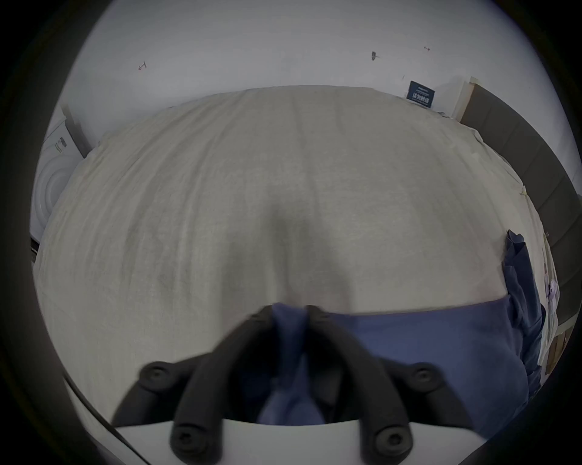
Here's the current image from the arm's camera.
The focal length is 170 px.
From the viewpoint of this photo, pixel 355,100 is 36.9 cm away.
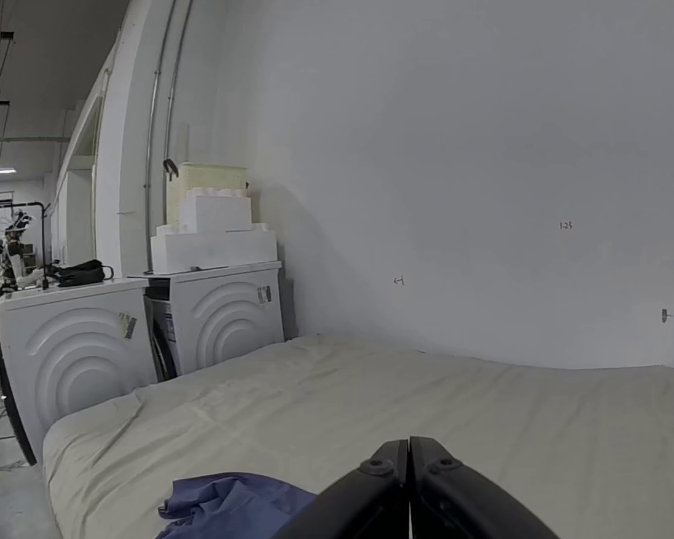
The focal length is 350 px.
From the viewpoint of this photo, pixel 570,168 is 90.7 cm away.
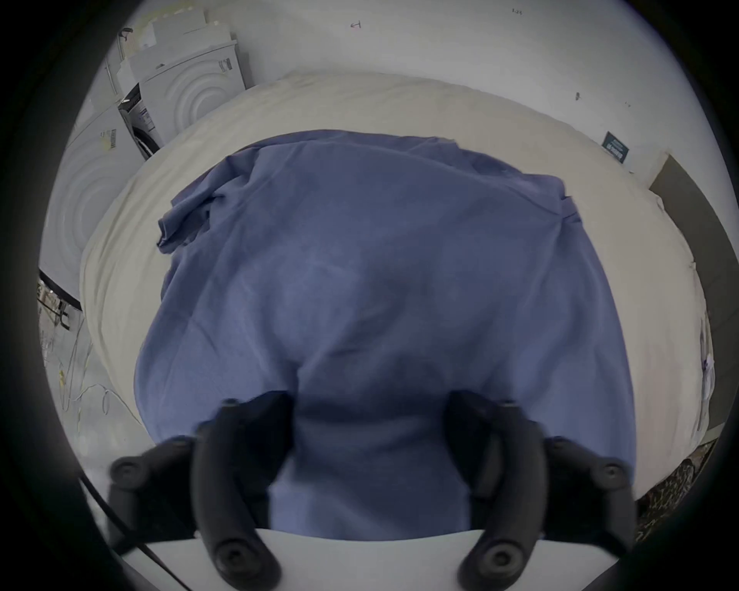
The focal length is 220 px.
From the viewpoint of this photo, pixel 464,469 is 9.3 cm away.
